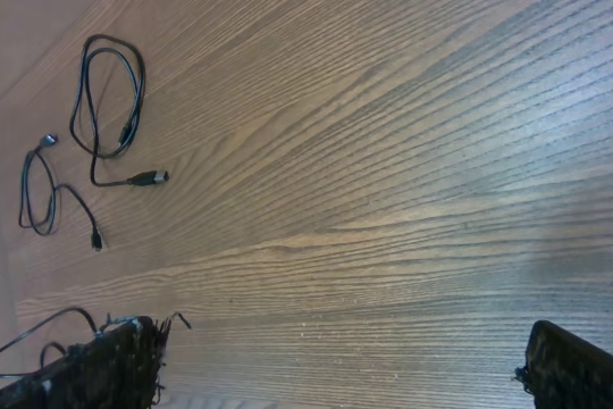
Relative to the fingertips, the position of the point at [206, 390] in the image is lower.
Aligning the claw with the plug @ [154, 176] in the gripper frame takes 23.8 centimetres to the left and 8.4 centimetres down.
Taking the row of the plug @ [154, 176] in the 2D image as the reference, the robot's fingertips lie below it.
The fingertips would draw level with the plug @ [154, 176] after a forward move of 34.3 centimetres.
